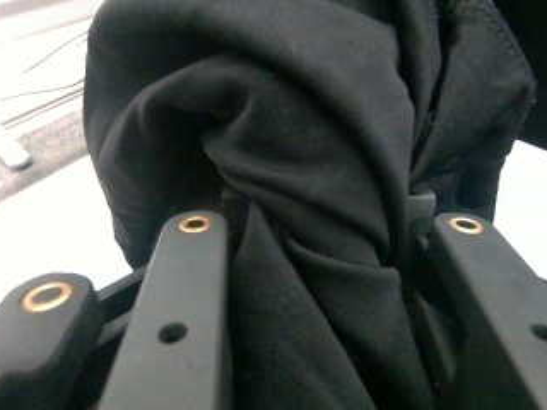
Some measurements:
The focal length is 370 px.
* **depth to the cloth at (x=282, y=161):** 8 cm.
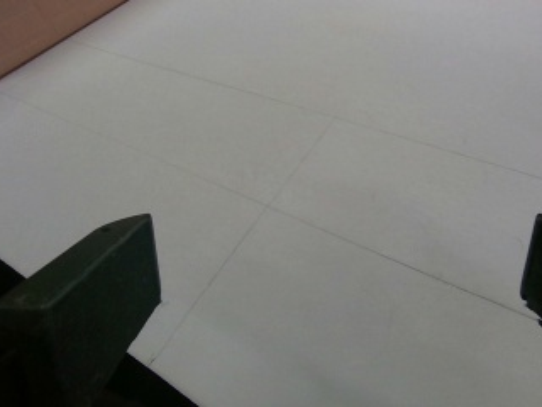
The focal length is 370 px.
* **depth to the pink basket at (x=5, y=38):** 37 cm.
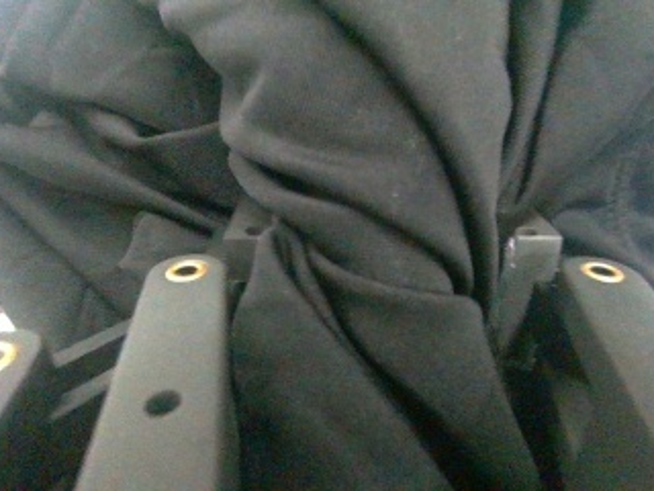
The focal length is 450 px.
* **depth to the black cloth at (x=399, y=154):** 8 cm.
